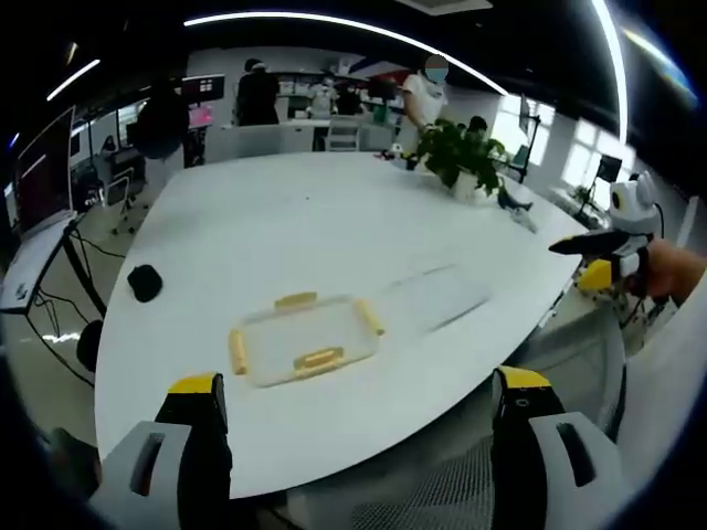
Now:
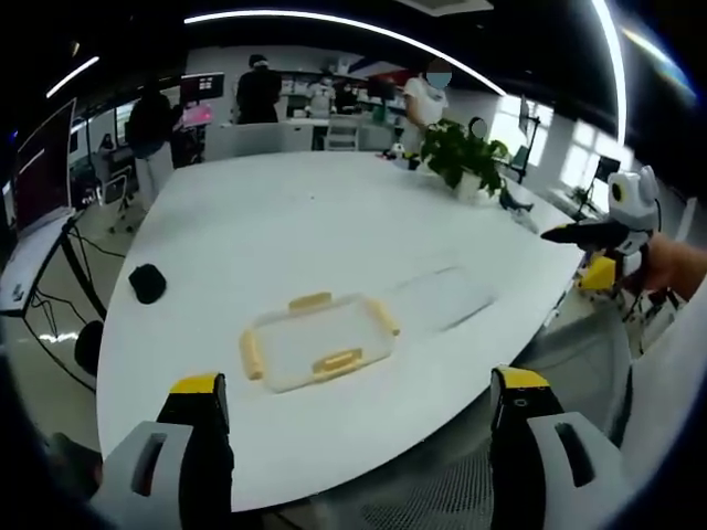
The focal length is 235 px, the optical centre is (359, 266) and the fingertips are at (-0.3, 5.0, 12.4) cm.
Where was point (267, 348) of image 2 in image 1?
[252, 345]
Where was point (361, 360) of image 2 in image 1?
[342, 359]
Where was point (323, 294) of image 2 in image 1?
[308, 293]
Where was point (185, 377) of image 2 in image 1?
[183, 377]
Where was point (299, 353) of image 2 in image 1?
[284, 351]
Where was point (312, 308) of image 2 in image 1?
[297, 307]
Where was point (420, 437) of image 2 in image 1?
[409, 432]
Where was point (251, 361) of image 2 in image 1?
[237, 357]
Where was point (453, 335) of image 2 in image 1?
[443, 334]
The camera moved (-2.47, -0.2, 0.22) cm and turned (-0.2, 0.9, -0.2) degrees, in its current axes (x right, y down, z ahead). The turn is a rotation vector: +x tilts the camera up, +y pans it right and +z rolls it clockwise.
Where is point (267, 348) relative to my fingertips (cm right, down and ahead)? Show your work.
Same point in image 1: (252, 345)
Lens distortion: too large to triangulate
Depth by eye ≈ 27.0 cm
Right of the camera ≈ -11.7 cm
Down from the camera ≈ 10.5 cm
Offset = (right, down, depth) − fingertips = (-11.7, 10.5, 27.0) − (-0.3, 5.0, 12.4) = (-11.4, 5.5, 14.6) cm
Is that point where the fingertips would close? no
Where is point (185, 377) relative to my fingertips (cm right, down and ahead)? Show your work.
Same point in image 1: (183, 377)
Lens distortion: too large to triangulate
Depth by eye ≈ 20.6 cm
Right of the camera ≈ -21.6 cm
Down from the camera ≈ 13.7 cm
Offset = (right, down, depth) − fingertips = (-21.6, 13.7, 20.6) − (-0.3, 5.0, 12.4) = (-21.3, 8.7, 8.2) cm
Is that point where the fingertips would close? no
